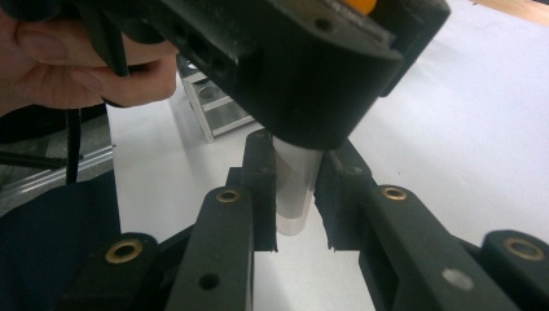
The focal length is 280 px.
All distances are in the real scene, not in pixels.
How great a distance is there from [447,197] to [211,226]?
196 mm

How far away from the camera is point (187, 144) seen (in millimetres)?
269

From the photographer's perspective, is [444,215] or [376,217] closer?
[376,217]

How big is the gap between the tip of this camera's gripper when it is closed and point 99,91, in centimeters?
9.7

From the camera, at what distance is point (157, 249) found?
0.059 metres

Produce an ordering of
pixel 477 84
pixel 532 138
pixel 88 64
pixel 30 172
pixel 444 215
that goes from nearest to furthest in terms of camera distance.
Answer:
pixel 88 64 → pixel 444 215 → pixel 532 138 → pixel 477 84 → pixel 30 172

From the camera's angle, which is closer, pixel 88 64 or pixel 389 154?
pixel 88 64

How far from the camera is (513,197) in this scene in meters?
0.195

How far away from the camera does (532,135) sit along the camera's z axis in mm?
227

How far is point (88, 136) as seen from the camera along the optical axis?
1.312 m

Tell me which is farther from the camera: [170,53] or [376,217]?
[170,53]

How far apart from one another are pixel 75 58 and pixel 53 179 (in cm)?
140.7

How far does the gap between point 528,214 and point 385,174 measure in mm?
93

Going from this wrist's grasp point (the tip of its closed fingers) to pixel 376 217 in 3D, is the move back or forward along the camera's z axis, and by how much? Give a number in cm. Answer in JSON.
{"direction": "back", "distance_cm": 4.3}

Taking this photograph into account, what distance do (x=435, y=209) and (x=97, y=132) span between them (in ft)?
4.850

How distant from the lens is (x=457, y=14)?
1.203ft

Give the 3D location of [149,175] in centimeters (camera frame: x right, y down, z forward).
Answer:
(-11.0, 1.8, 24.9)

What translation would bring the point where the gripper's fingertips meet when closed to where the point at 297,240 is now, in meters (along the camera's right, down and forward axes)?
(0.007, 0.052, 0.082)

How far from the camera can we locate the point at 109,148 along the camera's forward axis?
125.2 centimetres

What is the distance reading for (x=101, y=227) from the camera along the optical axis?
0.265m

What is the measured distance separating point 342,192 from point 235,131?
205mm

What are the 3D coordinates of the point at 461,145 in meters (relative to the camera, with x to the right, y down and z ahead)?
(0.153, -0.008, 0.229)

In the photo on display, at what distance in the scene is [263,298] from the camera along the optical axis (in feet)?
0.566

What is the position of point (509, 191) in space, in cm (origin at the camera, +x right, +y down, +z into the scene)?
(16.7, 2.5, 19.8)

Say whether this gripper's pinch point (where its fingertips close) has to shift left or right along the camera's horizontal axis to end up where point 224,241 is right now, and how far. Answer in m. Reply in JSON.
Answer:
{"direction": "left", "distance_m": 0.019}

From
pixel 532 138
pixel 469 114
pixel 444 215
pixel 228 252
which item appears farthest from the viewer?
pixel 469 114

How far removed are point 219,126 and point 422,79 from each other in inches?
8.36
